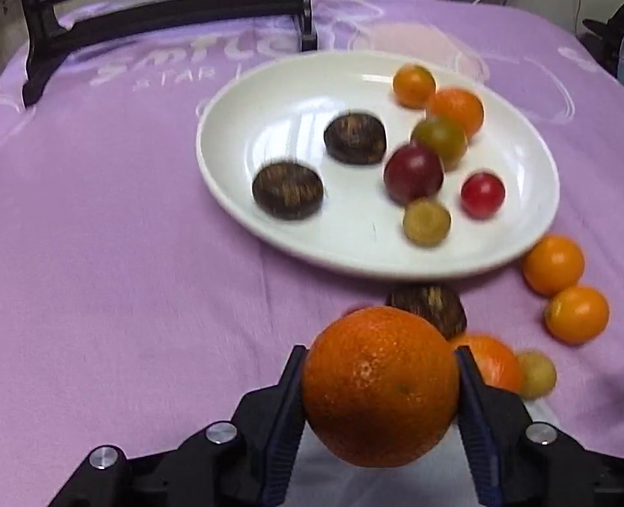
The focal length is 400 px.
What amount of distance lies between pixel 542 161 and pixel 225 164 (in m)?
0.23

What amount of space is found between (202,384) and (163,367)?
0.077 feet

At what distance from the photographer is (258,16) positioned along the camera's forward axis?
423 millimetres

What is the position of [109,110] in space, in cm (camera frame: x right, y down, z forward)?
(-19.8, -13.4, 33.5)

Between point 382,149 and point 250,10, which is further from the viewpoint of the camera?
point 250,10

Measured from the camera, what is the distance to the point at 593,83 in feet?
1.29

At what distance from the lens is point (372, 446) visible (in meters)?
0.09

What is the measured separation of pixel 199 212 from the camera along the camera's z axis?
258 millimetres

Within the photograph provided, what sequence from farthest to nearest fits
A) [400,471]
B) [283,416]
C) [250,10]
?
1. [250,10]
2. [400,471]
3. [283,416]

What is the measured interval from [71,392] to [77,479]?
5.78 inches

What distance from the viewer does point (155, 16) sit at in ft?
1.32

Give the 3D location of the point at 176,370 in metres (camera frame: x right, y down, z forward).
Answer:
(-0.071, 0.059, 0.192)

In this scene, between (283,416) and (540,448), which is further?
(283,416)

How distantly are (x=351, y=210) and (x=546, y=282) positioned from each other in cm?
12.7

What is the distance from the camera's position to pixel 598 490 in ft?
0.17

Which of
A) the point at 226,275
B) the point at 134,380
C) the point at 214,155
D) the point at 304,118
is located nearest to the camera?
the point at 134,380

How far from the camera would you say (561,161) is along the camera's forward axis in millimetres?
296

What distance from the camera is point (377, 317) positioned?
10.2 centimetres

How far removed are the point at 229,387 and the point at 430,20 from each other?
0.50m

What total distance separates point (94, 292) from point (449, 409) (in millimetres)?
209

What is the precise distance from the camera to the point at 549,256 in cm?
20.3

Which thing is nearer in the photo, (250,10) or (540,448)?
(540,448)

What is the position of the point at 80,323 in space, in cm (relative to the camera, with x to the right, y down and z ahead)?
(-13.7, 3.9, 20.6)
